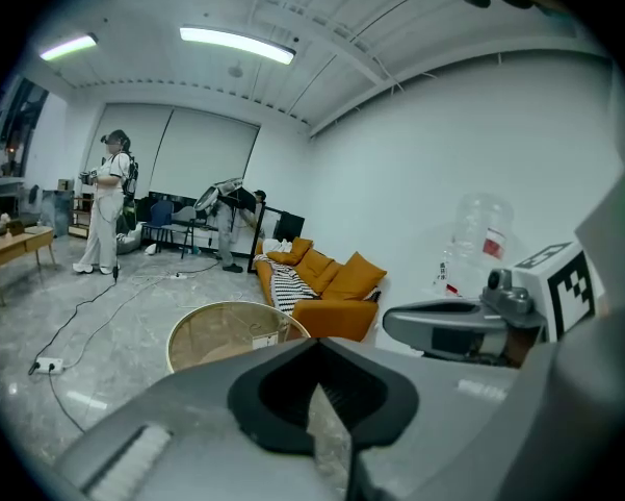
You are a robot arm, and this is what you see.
<question>Let me know the depth of the black-and-white striped throw near 285,285. In feet, please.</question>
<answer>4 ft</answer>
<question>Quick one: depth of the spot at 443,274, in feet?</question>
<answer>2 ft</answer>
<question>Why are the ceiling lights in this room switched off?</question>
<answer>The ceiling lights are not switched off; they are visibly lit.</answer>
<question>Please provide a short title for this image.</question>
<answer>Gripper View of a Room with an Orange Sofa</answer>
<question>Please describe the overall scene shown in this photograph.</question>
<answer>The photograph shows a wide-angle view of an indoor room with pale walls, a glossy grey floor and bright ceiling lights, seen from behind a grey and black gripper. An orange sofa with cushions and a striped throw stands near the wall, with a round bin in front of it. Two people are in the background on the left, one standing in light clothing and the other leaning over near some chairs.</answer>
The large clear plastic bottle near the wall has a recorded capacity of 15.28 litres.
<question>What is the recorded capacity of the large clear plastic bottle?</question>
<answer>15.28 litres</answer>
